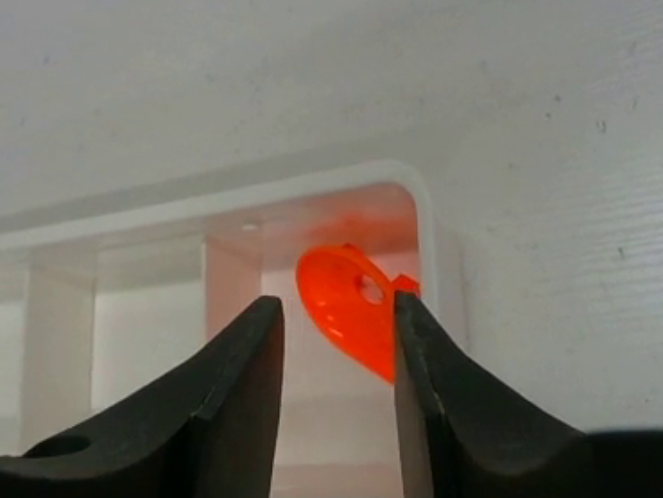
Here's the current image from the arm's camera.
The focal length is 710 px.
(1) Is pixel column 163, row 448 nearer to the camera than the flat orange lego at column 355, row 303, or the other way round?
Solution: Pixel column 163, row 448 is closer to the camera.
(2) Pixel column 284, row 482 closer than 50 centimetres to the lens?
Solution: Yes
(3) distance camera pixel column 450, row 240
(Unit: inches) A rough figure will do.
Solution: I'd estimate 10 inches.
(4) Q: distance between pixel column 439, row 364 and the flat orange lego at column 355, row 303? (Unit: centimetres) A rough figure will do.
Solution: I get 14 centimetres.
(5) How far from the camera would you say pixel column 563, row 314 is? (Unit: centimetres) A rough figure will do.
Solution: It's about 23 centimetres away.
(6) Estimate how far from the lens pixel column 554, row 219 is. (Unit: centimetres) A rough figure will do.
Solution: Maybe 24 centimetres.
